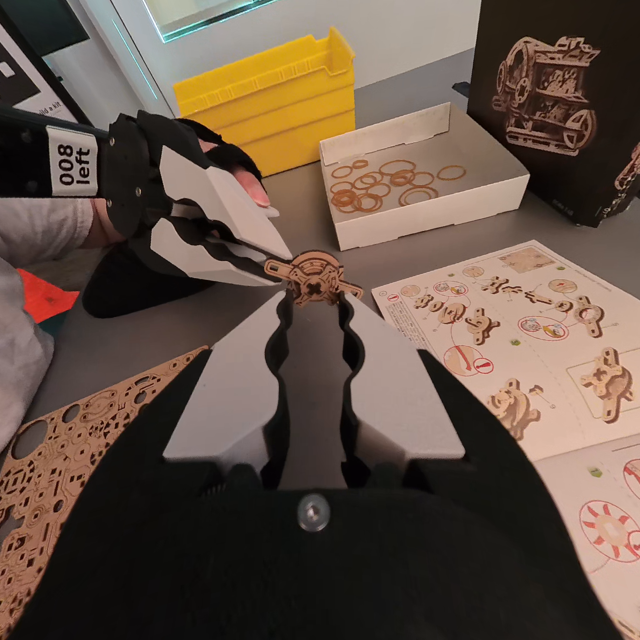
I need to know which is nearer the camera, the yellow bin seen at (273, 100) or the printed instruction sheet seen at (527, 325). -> The printed instruction sheet, it seems.
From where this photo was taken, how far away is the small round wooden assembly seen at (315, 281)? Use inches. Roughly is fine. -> Maybe 6 inches.
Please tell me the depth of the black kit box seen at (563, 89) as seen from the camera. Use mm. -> It's roughly 206 millimeters from the lens.
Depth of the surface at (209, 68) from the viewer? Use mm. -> It's roughly 2068 millimeters from the lens.
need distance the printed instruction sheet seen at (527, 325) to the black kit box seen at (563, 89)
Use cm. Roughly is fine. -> Around 18 centimeters, point to point.
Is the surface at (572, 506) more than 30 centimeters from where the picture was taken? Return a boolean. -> False
